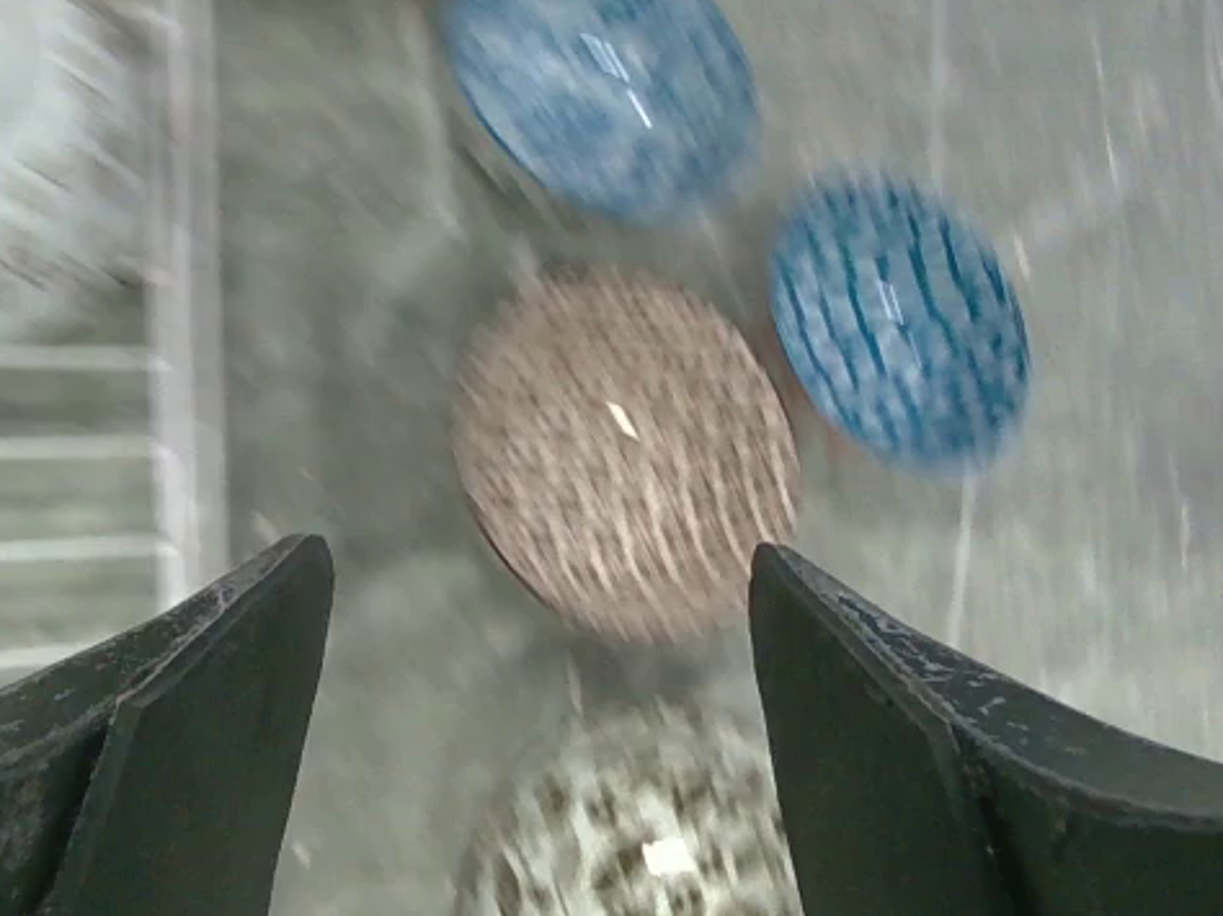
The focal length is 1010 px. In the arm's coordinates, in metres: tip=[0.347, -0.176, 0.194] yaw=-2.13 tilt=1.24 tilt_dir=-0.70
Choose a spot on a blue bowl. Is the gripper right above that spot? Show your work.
Blue bowl: at (896, 308)
Going straight down, the gripper lands at: (339, 694)
Offset right in the image ≈ 0.192 m
Offset up in the image ≈ 0.146 m
Image right, in the arm's axes = (cos(yaw), sin(yaw)) = (cos(-2.13), sin(-2.13)) = (-0.531, -0.848)
Image up, in the arm's axes = (-sin(yaw), cos(yaw)) = (0.848, -0.531)
Move = offset right × image right + offset up × image up = 0.192 × (-0.531, -0.848) + 0.146 × (0.848, -0.531) = (0.022, -0.240) m
Target = tip + move = (0.347, -0.176) + (0.022, -0.240) = (0.369, -0.416) m
Distance to move = √(0.022² + (-0.240)²) = 0.241 m
Lined up (within 0.02 m)? 0.241 ≥ 0.02, so no
